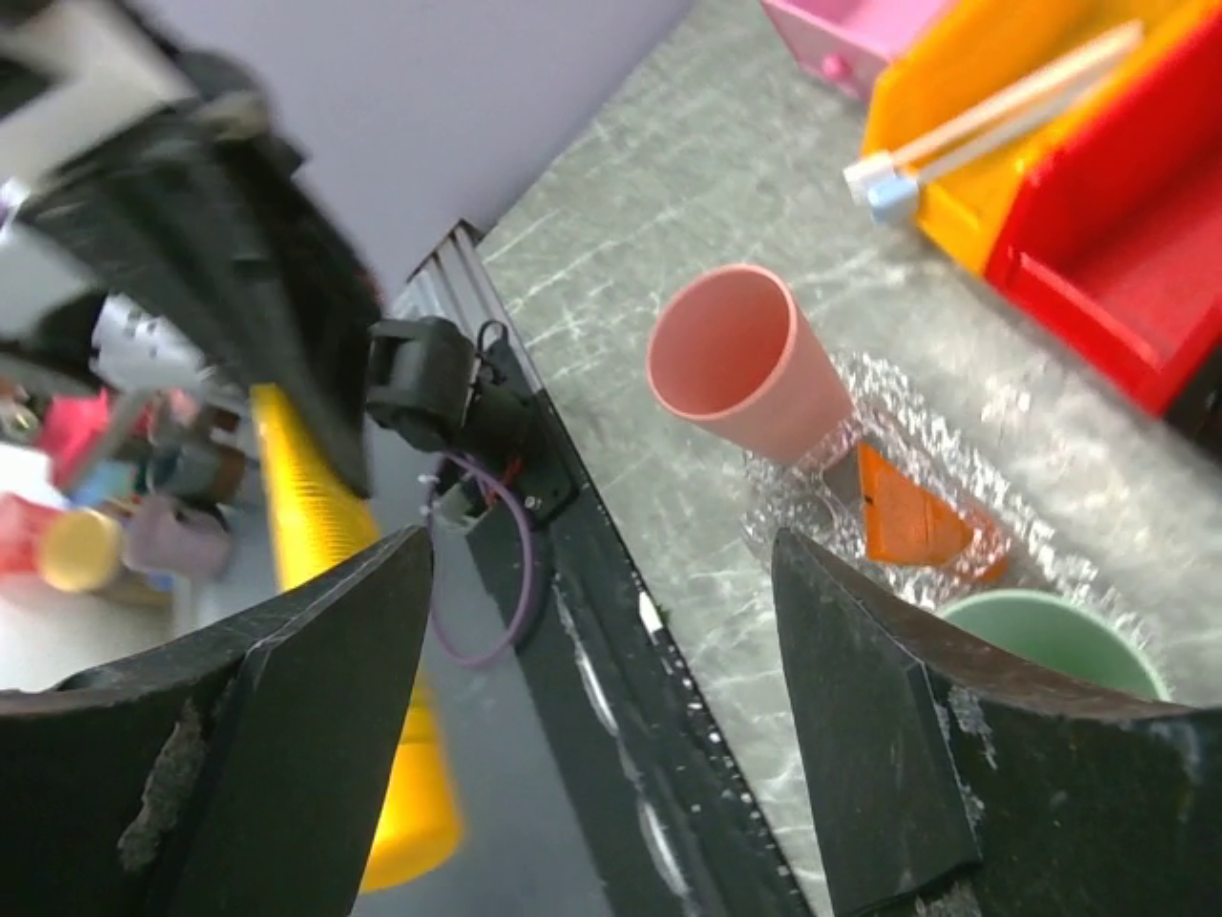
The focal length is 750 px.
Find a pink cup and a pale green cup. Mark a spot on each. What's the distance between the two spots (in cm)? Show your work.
Pink cup: at (739, 367), depth: about 45.2 cm
Pale green cup: at (1041, 629), depth: about 28.3 cm
Gap in the image plane: about 14.8 cm
Depth gap = 45.2 - 28.3 = 16.9 cm
Straight-line distance = sqrt(gap in the image plane^2 + depth gap^2) = sqrt(14.8^2 + 16.9^2) = 22.5 cm
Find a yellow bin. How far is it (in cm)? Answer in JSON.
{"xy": [986, 42], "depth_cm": 44.9}
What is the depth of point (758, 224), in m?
0.570
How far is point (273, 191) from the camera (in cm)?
25.8
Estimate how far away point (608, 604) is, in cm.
53.6
